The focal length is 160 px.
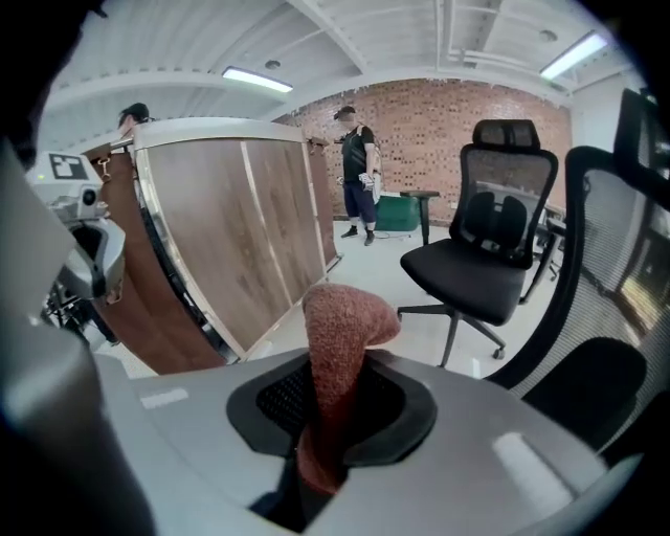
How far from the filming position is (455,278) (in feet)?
1.702

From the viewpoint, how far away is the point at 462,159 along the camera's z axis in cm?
64.6

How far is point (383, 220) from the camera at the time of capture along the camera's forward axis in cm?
235.5

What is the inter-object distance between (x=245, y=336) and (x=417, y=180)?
2973 mm

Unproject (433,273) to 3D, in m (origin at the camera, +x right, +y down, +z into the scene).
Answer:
(0.387, 0.023, 0.571)

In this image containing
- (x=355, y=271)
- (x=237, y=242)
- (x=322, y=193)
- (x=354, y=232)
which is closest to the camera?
(x=237, y=242)

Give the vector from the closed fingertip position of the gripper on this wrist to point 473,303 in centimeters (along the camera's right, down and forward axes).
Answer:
(45.4, 6.2, 30.7)

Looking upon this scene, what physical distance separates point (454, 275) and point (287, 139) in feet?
3.106

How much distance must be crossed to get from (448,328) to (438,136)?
8.948ft

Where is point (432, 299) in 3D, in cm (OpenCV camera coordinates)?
(69.4, 23.2, 102.6)

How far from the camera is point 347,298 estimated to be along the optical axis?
0.087 m

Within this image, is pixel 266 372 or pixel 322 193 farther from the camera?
pixel 322 193

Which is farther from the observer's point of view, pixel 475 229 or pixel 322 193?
pixel 322 193

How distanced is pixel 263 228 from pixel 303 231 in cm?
26.2

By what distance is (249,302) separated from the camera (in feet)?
2.039

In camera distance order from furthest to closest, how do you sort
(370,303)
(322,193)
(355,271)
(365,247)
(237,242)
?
(365,247)
(355,271)
(322,193)
(237,242)
(370,303)

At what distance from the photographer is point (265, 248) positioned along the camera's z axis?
2.146 ft

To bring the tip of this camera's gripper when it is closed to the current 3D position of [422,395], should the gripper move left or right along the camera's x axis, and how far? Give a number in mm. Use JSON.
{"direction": "right", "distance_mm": 40}

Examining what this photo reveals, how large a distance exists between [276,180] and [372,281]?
40.07 inches

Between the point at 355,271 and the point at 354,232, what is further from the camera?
the point at 354,232

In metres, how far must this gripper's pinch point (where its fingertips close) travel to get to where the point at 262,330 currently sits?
0.737

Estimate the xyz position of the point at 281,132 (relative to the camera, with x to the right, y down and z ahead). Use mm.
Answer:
(-253, -615, 563)

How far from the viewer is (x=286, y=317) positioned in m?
0.844

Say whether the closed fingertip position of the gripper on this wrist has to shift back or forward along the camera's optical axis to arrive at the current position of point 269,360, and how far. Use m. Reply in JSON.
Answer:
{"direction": "back", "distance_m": 0.031}

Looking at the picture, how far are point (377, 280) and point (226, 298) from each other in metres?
1.102

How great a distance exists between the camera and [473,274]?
0.519m

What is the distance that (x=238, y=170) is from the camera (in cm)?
46.7
